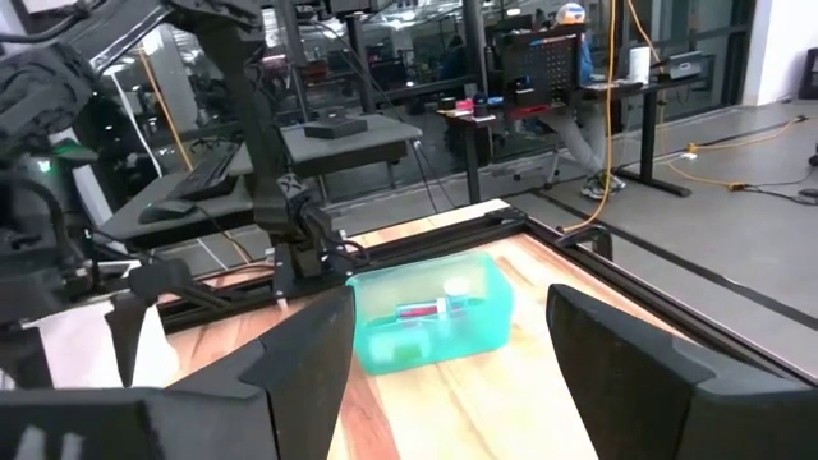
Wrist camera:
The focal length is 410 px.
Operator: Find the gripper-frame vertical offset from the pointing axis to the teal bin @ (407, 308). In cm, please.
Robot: down 21.2
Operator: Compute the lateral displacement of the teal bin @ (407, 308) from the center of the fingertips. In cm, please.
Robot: left 2.4
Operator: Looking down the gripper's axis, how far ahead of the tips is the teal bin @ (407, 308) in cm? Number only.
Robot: 34.5
